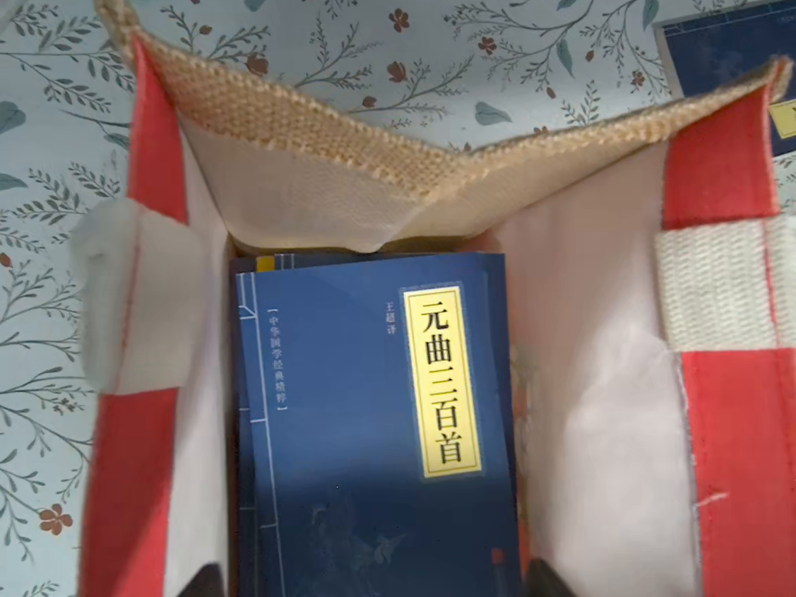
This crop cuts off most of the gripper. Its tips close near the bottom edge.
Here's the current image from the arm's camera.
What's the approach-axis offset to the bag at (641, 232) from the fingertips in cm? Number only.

9.3

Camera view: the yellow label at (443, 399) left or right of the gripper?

right

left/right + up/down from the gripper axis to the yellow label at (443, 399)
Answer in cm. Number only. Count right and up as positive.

+3.7, -5.8

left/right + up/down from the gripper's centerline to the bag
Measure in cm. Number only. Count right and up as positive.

+9.2, +3.9

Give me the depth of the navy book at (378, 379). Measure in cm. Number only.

23.9

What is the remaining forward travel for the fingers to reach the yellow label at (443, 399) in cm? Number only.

13.6

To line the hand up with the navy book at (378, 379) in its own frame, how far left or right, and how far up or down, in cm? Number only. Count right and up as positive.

+0.4, -4.7

